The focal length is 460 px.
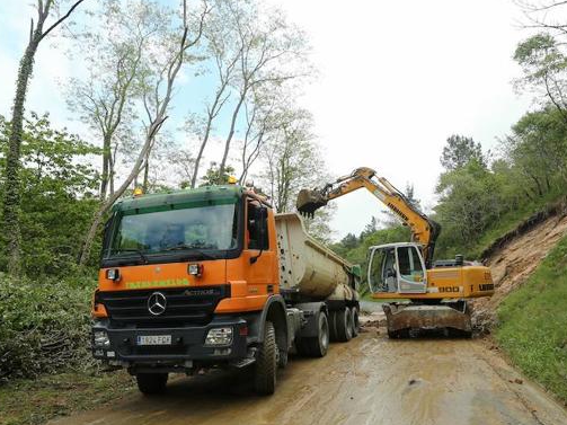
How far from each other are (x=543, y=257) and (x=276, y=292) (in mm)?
13385

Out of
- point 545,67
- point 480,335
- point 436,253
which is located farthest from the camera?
point 436,253

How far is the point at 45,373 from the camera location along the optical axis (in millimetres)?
7204

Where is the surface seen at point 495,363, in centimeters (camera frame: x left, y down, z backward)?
(-382, 272, -828)

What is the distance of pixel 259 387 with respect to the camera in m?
6.20

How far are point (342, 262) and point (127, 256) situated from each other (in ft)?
27.2

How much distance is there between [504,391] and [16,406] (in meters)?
6.37

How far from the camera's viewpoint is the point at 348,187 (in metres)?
14.7

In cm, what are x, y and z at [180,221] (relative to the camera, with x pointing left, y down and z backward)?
(135, 12, -604)

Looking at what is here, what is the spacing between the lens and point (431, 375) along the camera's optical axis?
24.2ft

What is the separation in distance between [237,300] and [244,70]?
71.7 feet

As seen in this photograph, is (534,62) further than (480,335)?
Yes

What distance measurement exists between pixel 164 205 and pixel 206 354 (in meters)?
2.08

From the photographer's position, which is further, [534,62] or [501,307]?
[534,62]

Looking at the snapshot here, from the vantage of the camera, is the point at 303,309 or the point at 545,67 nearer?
the point at 303,309

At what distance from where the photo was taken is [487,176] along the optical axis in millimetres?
40384

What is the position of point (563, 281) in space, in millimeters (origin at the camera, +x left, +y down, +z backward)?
(-6728, 1655, -11054)

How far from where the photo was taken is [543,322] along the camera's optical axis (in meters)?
8.96

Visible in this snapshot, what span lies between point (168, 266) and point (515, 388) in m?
5.02

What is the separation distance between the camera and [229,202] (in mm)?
6099

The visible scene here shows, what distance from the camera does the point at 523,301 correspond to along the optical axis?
12.2m

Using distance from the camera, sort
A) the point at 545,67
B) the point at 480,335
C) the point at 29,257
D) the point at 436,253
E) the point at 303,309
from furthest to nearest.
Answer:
the point at 436,253 → the point at 545,67 → the point at 29,257 → the point at 480,335 → the point at 303,309

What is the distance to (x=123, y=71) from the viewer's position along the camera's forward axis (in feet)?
80.7
